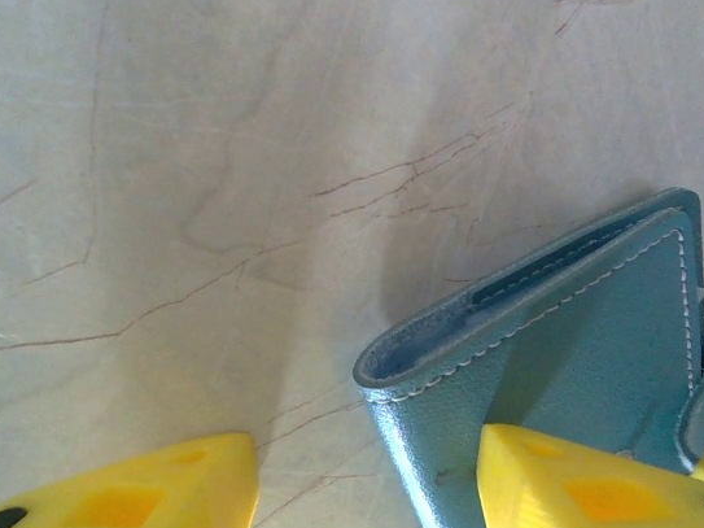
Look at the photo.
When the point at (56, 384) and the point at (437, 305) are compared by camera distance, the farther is the point at (437, 305).
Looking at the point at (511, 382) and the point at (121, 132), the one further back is the point at (511, 382).
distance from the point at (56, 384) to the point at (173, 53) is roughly 5.0 cm
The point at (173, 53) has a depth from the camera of 6.6 cm.
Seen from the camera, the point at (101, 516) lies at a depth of 7.0 cm.
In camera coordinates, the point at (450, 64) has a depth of 8.2 cm.
